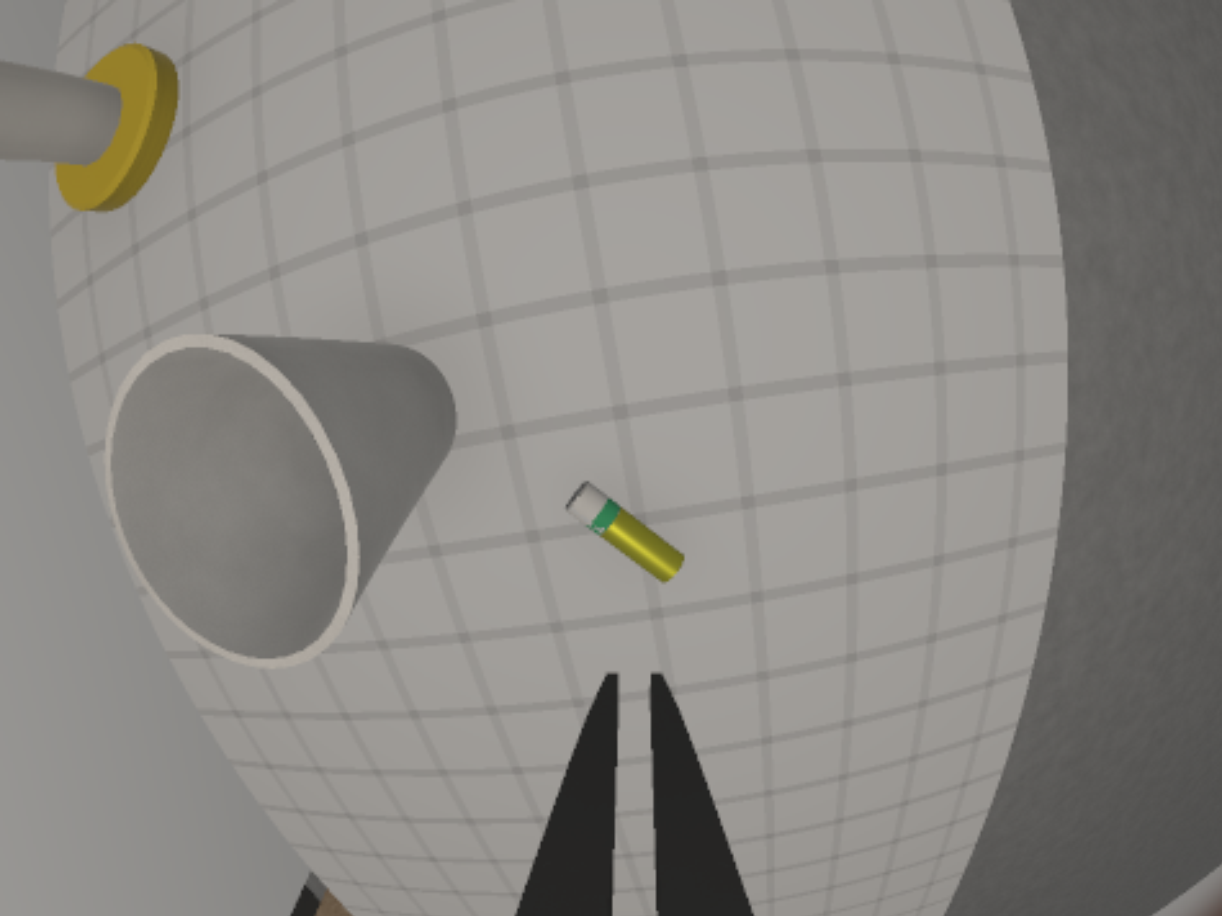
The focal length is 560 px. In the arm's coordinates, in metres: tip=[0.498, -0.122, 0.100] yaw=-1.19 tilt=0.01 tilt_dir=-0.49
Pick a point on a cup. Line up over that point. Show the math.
Cup: pixel (263, 487)
Spot straight below the gripper: (633, 559)
Offset right in the image ≈ -0.130 m
Offset up in the image ≈ 0.043 m
Image right, in the arm's axes = (cos(yaw), sin(yaw)) = (cos(-1.19), sin(-1.19)) = (0.372, -0.928)
Image up, in the arm's axes = (-sin(yaw), cos(yaw)) = (0.928, 0.372)
Move = offset right × image right + offset up × image up = -0.130 × (0.372, -0.928) + 0.043 × (0.928, 0.372) = (-0.008, 0.137) m
New position = tip + move = (0.498, -0.122) + (-0.008, 0.137) = (0.490, 0.015) m
Distance to move = √((-0.008)² + 0.137²) = 0.137 m
Lined up before moving (within 0.02 m)? 0.137 ≥ 0.02, so no
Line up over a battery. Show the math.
Battery: pixel (623, 531)
Spot straight below the gripper: (633, 559)
Offset right in the image ≈ -0.005 m
Offset up in the image ≈ 0.013 m
Image right, in the arm's axes = (cos(yaw), sin(yaw)) = (cos(-1.19), sin(-1.19)) = (0.372, -0.928)
Image up, in the arm's axes = (-sin(yaw), cos(yaw)) = (0.928, 0.372)
Move = offset right × image right + offset up × image up = -0.005 × (0.372, -0.928) + 0.013 × (0.928, 0.372) = (0.010, 0.009) m
New position = tip + move = (0.498, -0.122) + (0.010, 0.009) = (0.508, -0.113) m
Distance to move = √(0.010² + 0.009²) = 0.013 m
Lined up before moving (within 0.02 m)? 0.013 < 0.02, so yes
